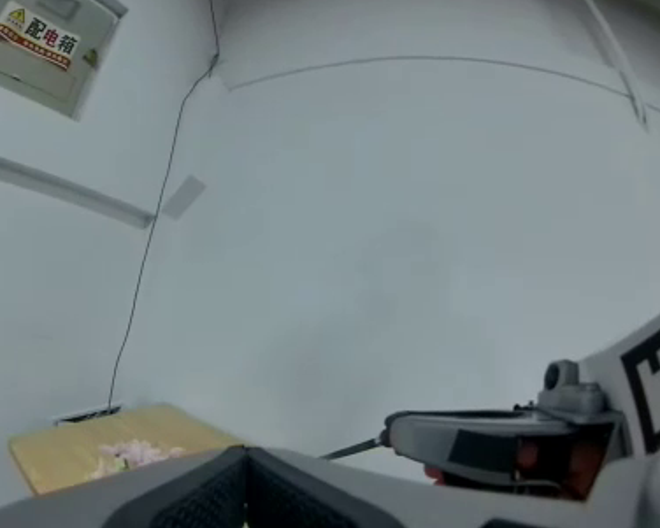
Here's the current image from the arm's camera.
Prompt: Guess how far the spot at (72, 362) is from the lens. Use inches. Answer in a sentence.
Response: From the lens, the spot at (72, 362) is about 22.2 inches away.

Prompt: Checking: how far is the spot at (448, 455) from my camera right now? Use inches. Answer in a sentence.
Response: Relative to the camera, the spot at (448, 455) sits at a depth of 5.0 inches.

Prompt: Camera-to-spot at (274, 192) range? Use inches. Answer in a sentence.
Response: In camera coordinates, the spot at (274, 192) has a depth of 36.9 inches.

Prompt: what depth is the spot at (125, 111) at
Use inches. Answer in a sentence.
Response: From the lens, the spot at (125, 111) is about 28.1 inches away.

Prompt: Measure the spot at (401, 258) to the spot at (404, 437), straight line. Use inches. Answer in a sentence.
Response: A string stretched from the spot at (401, 258) to the spot at (404, 437) would measure 27.9 inches.

Prompt: Which of the two, the spot at (401, 258) or the spot at (404, 437), is further from the camera? Answer in a sentence.
Response: Between the spot at (401, 258) and the spot at (404, 437), the greater distance from the camera belongs to the spot at (401, 258).

Prompt: Estimate depth: the spot at (371, 332). Use inches. Answer in a sentence.
Response: Along the camera's viewing axis, the spot at (371, 332) is 31.3 inches out.

